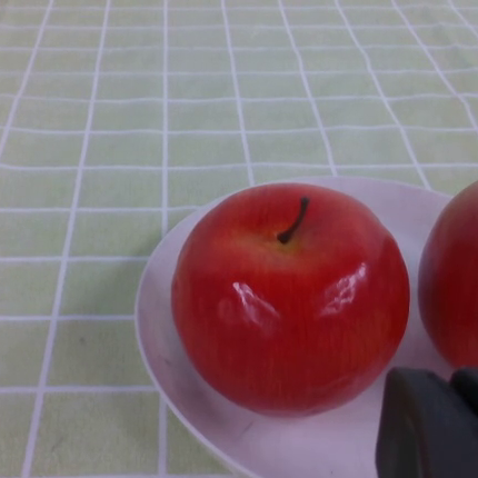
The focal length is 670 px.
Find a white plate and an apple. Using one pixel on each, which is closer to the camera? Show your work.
White plate: at (312, 461), depth ≈ 23.9 cm
Apple: at (290, 289), depth ≈ 20.7 cm
Comparison: 20.7 < 23.9
Answer: apple
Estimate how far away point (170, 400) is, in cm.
24.7
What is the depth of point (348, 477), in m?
0.234
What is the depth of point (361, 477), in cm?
23.4
